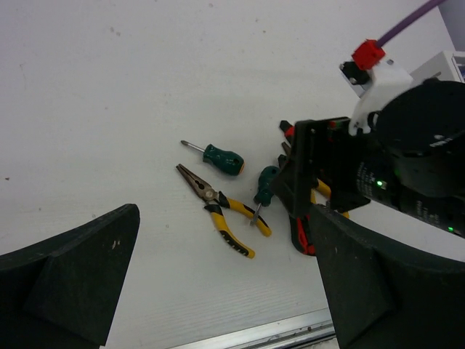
| L/R of the pliers near 216,200 w.r.t. gripper | Left |
| fingertip-to-yellow grip near 236,205 lateral offset | 0.9 centimeters to the right |
| end effector tip to the green-handled screwdriver near 225,160 distance | 25.2 centimeters |
| the pliers near 216,200 forward offset from the fingertips along the approach axis | 14.6 centimeters |
